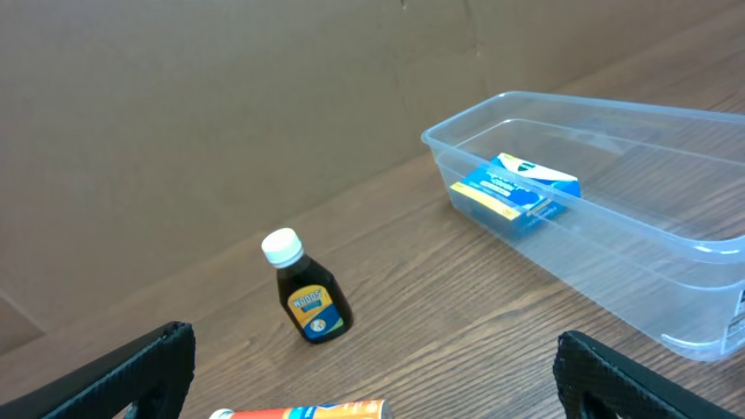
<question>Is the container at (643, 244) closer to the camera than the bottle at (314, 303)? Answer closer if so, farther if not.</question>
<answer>closer</answer>
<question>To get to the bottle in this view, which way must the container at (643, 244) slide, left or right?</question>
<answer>left</answer>
